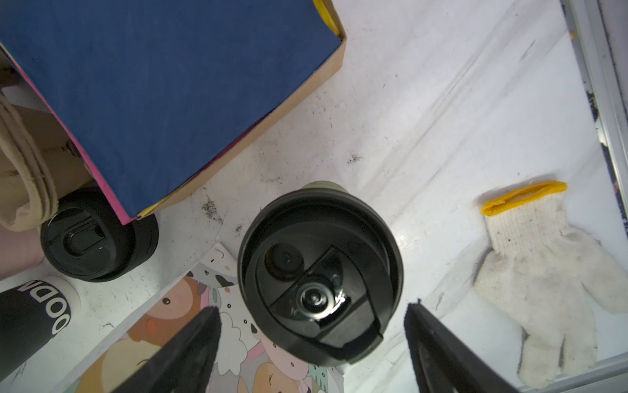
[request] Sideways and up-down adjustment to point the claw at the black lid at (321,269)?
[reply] 0.004 meters right, 0.017 meters up.
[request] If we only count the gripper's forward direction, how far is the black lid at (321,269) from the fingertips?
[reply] 0.010 meters.
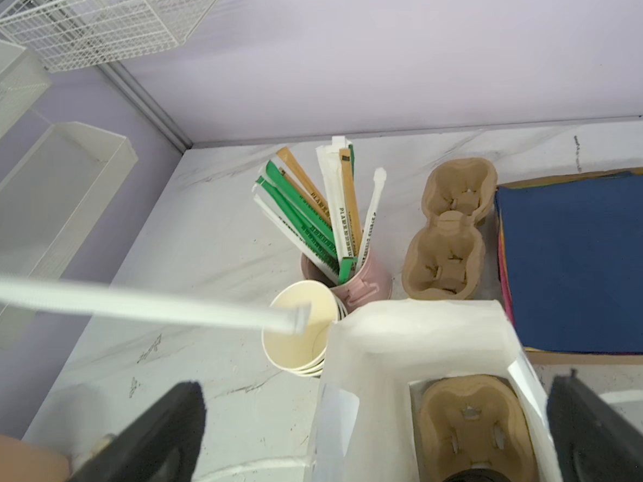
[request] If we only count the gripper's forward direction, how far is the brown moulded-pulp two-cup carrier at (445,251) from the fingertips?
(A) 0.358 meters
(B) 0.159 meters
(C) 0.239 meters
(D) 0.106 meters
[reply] A
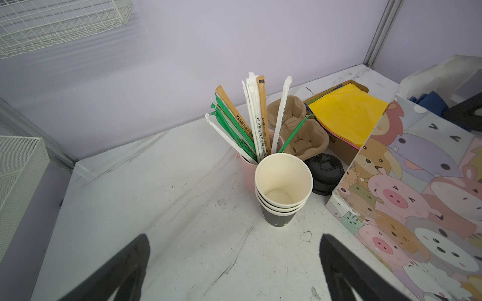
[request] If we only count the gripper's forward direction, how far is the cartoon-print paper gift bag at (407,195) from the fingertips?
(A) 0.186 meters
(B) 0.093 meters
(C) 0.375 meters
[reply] B
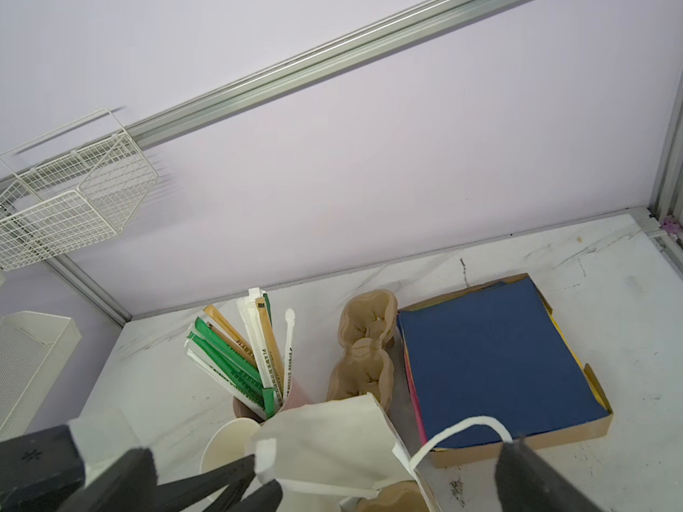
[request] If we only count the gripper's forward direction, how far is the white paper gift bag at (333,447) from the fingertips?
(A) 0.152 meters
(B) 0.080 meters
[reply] A
